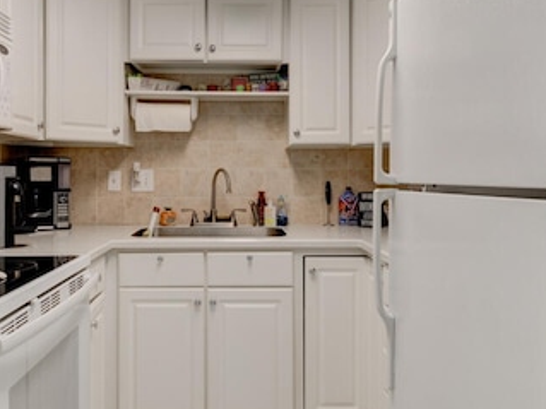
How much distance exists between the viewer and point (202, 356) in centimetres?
232

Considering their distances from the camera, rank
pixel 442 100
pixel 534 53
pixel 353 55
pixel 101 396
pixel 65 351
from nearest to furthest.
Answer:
pixel 534 53 → pixel 442 100 → pixel 65 351 → pixel 101 396 → pixel 353 55

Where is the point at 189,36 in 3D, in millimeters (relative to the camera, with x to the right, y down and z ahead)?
(-436, -865, 2573)

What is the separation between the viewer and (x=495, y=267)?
31.1 inches

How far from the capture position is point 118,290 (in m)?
2.28

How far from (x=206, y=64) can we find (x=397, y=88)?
164 cm

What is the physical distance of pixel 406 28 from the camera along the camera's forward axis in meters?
1.19

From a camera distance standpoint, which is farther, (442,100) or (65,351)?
(65,351)

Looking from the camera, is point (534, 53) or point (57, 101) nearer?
point (534, 53)

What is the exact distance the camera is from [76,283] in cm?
168

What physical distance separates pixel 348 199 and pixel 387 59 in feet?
5.61

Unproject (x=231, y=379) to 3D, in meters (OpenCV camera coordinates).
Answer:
(-0.19, 0.78, 2.34)

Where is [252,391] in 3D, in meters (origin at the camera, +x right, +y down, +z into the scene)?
(-0.10, 0.83, 2.35)

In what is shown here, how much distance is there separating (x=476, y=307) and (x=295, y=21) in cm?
210

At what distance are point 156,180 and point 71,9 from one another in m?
1.01

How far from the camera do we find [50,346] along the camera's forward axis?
1.40m

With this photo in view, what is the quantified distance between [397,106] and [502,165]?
558 millimetres

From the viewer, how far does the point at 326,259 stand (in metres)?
2.36

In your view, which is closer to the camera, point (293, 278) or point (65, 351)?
point (65, 351)

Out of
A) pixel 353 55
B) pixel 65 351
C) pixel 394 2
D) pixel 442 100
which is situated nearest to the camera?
pixel 442 100

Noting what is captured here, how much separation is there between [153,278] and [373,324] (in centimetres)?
99

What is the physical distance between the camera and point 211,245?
2.30 meters

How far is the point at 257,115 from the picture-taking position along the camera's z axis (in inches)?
116
